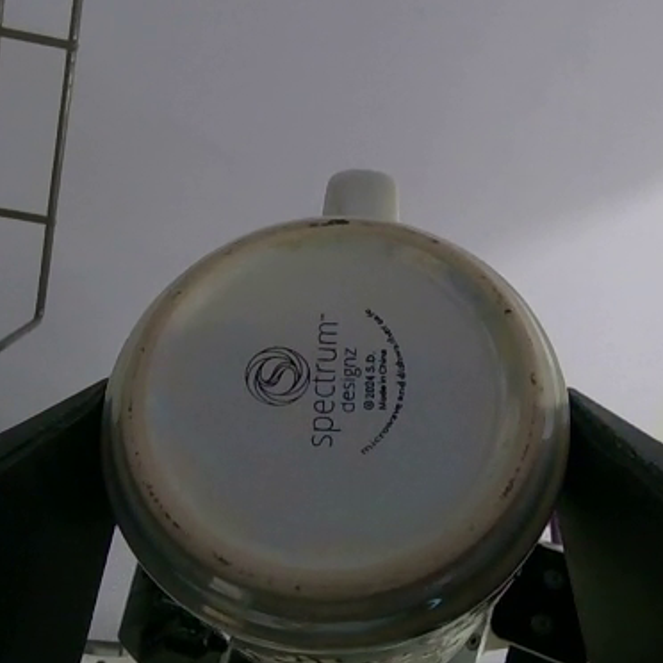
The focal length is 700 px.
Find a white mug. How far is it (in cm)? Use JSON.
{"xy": [337, 412], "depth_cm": 11.0}
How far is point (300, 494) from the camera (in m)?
0.104
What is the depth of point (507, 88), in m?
0.715
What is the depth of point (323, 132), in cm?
70.4
